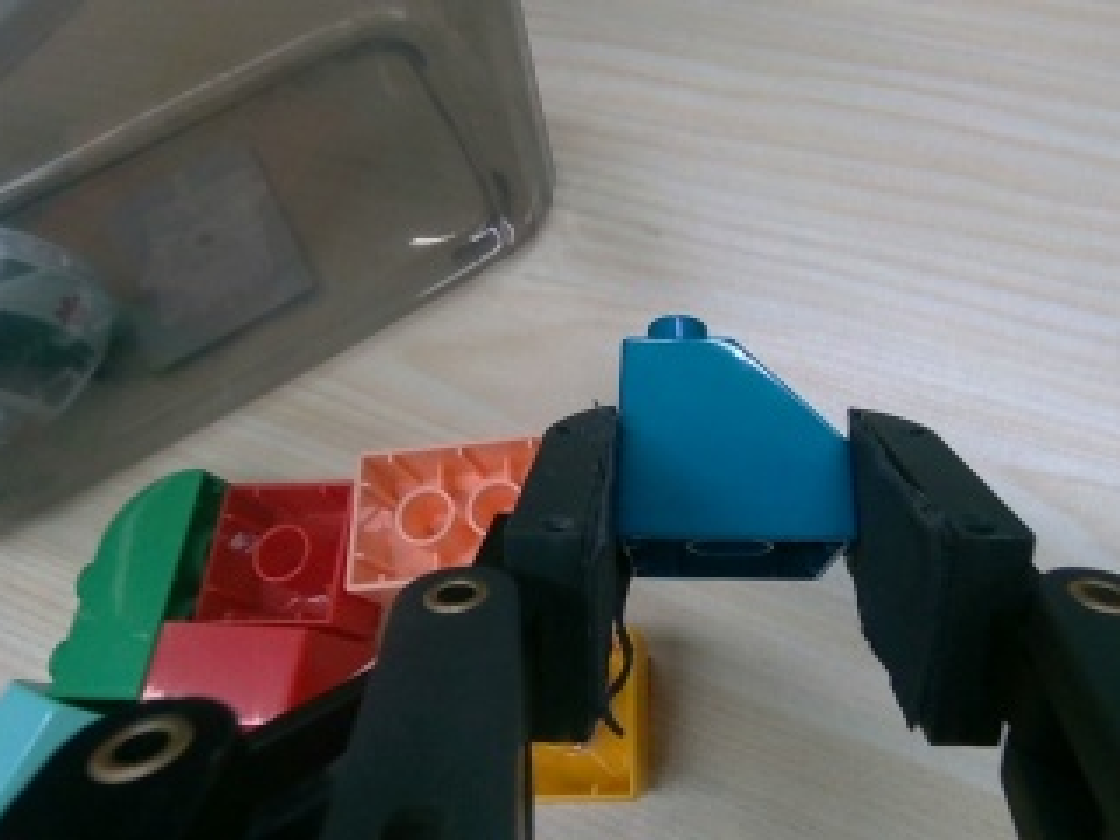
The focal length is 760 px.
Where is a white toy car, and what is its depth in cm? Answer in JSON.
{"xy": [22, 309], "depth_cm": 18.6}
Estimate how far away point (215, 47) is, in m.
0.269
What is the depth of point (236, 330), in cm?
21.6
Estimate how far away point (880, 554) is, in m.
0.089
